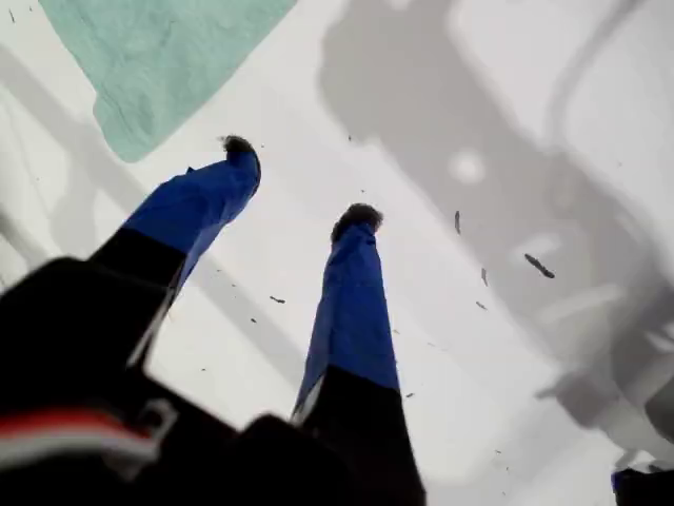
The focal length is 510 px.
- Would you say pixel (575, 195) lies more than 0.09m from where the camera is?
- Yes
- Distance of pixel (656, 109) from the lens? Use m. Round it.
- About 0.17m
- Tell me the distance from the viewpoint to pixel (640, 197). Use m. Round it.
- About 0.19m
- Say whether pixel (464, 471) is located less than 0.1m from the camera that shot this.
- No
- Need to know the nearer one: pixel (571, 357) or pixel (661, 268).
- Pixel (661, 268)
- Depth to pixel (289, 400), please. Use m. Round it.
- About 0.36m
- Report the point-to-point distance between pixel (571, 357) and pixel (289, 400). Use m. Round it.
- About 0.19m
